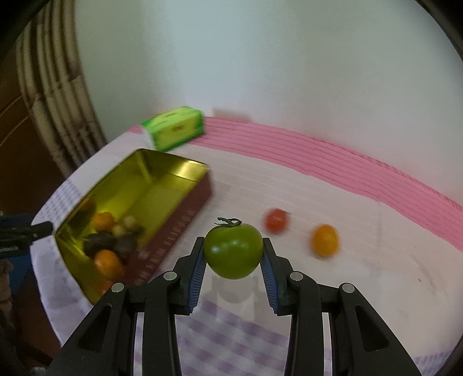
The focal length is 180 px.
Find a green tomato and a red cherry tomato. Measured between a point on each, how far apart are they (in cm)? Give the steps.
Green tomato: pixel (233, 245), depth ≈ 9.8 cm
Red cherry tomato: pixel (277, 218), depth ≈ 20.9 cm
Difference in the image plane ≈ 5.3 cm
Depth difference = 20.9 - 9.8 = 11.1 cm
Distance = sqrt(difference in the image plane^2 + depth difference^2) = sqrt(5.3^2 + 11.1^2) = 12.3 cm
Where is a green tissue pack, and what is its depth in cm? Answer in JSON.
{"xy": [172, 128], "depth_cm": 35.5}
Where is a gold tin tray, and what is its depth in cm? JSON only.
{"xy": [150, 183], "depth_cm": 30.2}
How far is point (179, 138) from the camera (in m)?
0.38
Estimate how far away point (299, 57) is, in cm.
27.0
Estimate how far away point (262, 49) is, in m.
0.29
